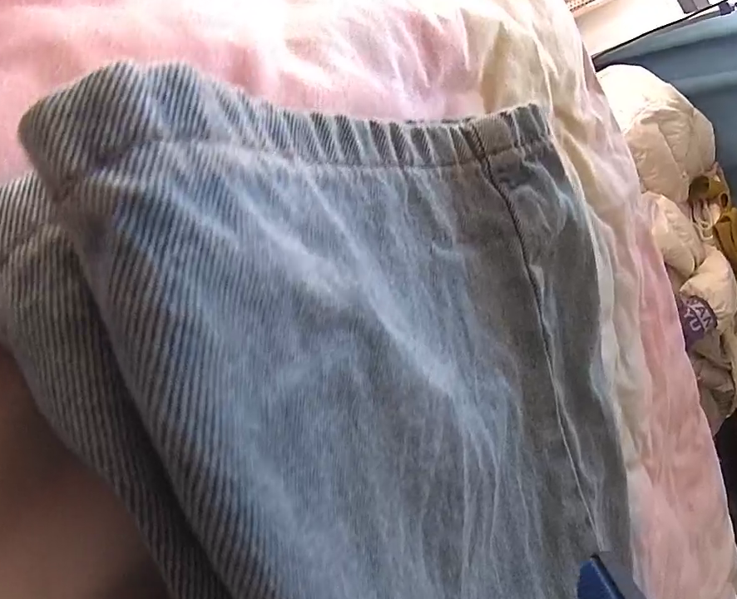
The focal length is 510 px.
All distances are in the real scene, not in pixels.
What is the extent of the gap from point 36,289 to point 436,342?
10.5cm

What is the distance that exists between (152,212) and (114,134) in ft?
0.047

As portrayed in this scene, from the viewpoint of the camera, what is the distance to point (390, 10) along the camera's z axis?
18.7 centimetres

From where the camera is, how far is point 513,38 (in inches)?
10.67

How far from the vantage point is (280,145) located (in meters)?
0.107

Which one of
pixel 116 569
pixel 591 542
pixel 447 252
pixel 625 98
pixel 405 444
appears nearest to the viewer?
pixel 116 569

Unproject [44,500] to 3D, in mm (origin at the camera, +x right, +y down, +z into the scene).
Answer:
(-55, 29, 67)

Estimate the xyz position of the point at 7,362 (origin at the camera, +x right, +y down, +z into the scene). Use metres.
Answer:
(-0.060, 0.006, 0.069)

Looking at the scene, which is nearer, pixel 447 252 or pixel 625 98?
pixel 447 252

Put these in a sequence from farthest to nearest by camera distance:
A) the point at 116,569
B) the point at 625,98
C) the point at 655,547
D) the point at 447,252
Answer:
the point at 625,98
the point at 655,547
the point at 447,252
the point at 116,569

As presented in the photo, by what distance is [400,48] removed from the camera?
0.605 feet

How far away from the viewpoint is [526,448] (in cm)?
17.8

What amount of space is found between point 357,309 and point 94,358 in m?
0.053

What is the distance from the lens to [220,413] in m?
0.065

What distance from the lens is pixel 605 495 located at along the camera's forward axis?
21.4 centimetres

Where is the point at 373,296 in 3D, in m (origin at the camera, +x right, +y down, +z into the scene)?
(0.001, -0.001, 0.114)

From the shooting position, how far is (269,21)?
13.6cm

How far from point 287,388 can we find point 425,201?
0.092 m

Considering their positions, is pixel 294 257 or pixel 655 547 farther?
pixel 655 547

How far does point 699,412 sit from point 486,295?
0.460 meters

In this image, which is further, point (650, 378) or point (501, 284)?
point (650, 378)

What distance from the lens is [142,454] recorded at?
0.208ft

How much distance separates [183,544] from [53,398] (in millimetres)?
28
